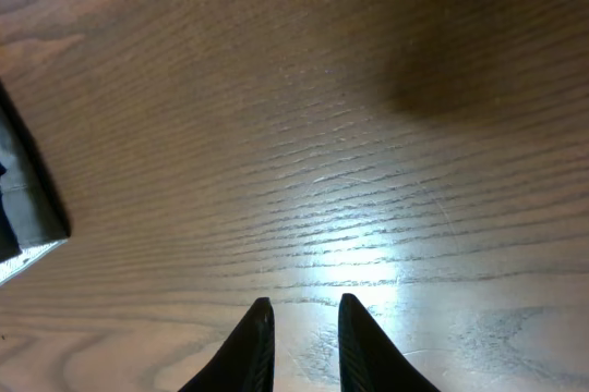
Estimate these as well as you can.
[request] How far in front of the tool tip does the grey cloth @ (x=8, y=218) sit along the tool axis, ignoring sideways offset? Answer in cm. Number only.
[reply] 13.2
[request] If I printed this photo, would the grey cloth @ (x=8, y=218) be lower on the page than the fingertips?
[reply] no
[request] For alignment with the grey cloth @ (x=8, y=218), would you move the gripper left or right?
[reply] left
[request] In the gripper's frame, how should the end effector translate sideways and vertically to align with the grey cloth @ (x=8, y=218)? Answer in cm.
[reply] left 19.7 / down 4.0
